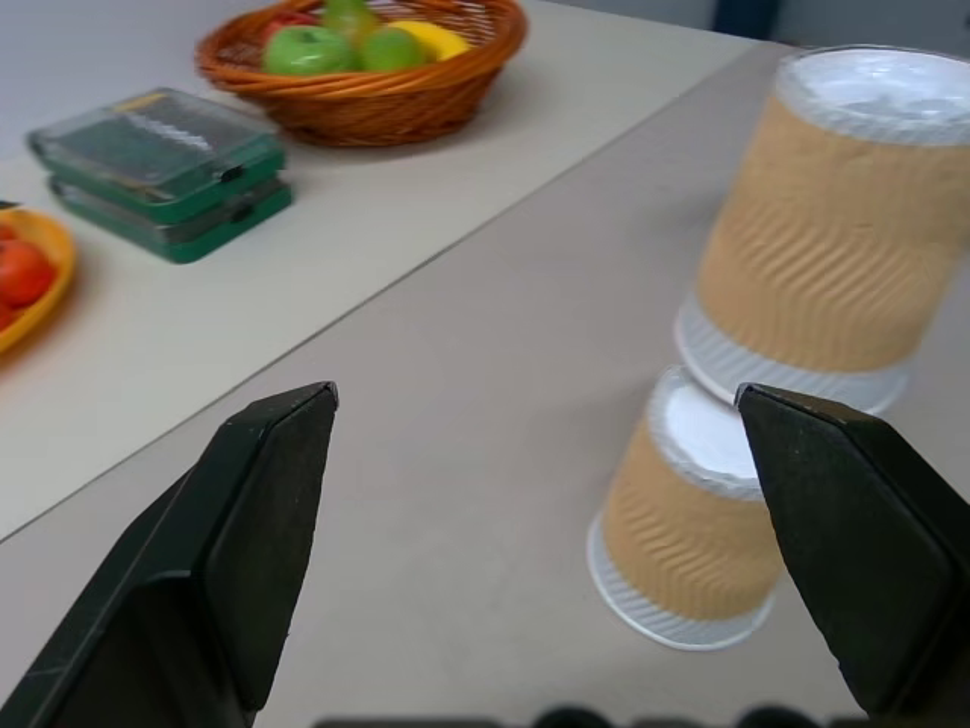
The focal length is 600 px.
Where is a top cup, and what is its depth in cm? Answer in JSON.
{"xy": [829, 251], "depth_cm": 13.6}
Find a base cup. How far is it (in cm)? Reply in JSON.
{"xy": [688, 517], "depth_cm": 17.1}
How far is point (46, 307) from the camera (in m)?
0.33
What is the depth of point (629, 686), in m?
0.20
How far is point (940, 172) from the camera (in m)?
0.12
